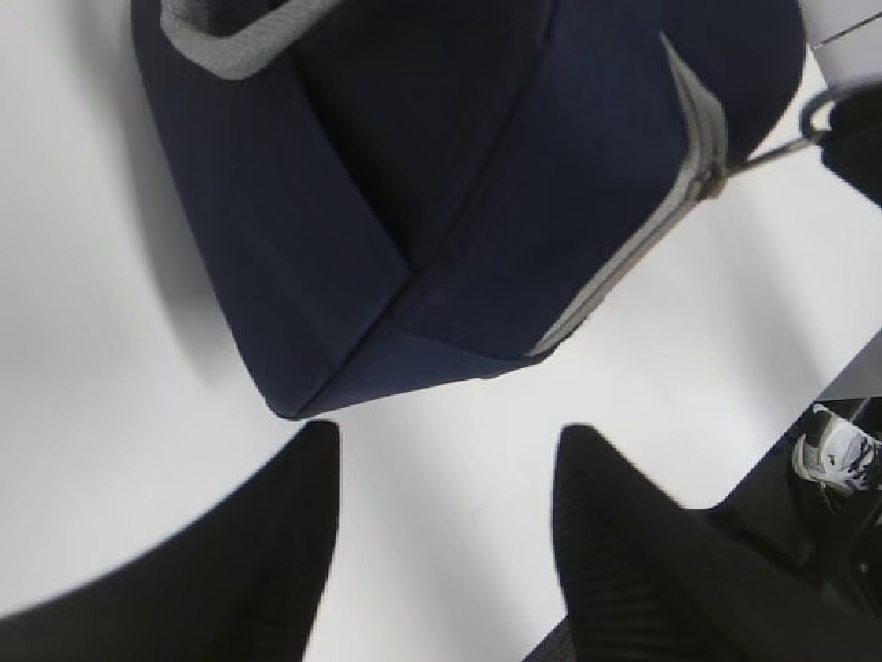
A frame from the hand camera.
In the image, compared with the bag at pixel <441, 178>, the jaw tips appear lower.
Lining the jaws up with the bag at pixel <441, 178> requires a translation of 0.003 meters left and 0.042 meters up.
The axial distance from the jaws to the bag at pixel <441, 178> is 0.071 meters.
